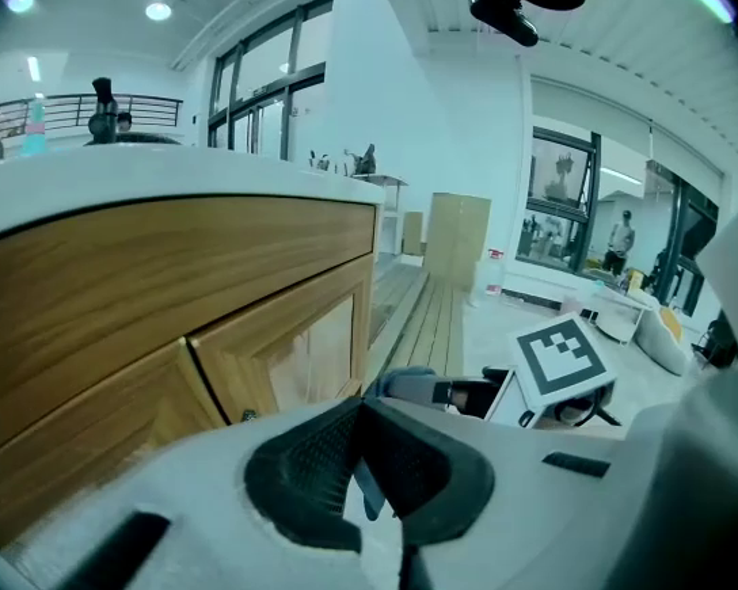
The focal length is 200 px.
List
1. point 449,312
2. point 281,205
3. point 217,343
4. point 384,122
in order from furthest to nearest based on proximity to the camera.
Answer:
point 384,122 → point 449,312 → point 281,205 → point 217,343

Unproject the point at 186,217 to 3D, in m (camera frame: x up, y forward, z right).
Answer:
(0.040, 0.079, -0.093)

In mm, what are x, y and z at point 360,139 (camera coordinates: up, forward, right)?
(1884, 2118, -90)

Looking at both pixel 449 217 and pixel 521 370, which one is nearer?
pixel 521 370

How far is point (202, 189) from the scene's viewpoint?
0.267 ft

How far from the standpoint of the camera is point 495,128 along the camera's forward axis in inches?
62.34

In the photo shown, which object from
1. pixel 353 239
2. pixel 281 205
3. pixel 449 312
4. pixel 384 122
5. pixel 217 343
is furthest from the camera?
pixel 384 122

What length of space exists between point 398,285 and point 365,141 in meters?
1.85

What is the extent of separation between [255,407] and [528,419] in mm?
207

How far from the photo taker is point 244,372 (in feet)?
0.44

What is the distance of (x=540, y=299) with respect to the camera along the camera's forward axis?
1946 millimetres

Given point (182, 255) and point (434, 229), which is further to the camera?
point (434, 229)

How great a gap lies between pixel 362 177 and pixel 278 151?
2.48 m

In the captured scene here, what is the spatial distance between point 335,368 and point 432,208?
2.21 m

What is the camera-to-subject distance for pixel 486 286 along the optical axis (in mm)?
1688

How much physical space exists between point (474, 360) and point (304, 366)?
1148 mm

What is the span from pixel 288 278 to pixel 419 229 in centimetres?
227.5

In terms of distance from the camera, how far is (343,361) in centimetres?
33.3

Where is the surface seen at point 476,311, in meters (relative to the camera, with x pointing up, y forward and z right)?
(-0.142, 1.690, 0.947)

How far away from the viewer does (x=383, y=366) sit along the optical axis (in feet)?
2.60

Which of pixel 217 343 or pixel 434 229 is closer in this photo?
pixel 217 343

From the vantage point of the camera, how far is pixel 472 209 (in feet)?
6.37

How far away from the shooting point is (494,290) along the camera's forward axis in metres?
1.68
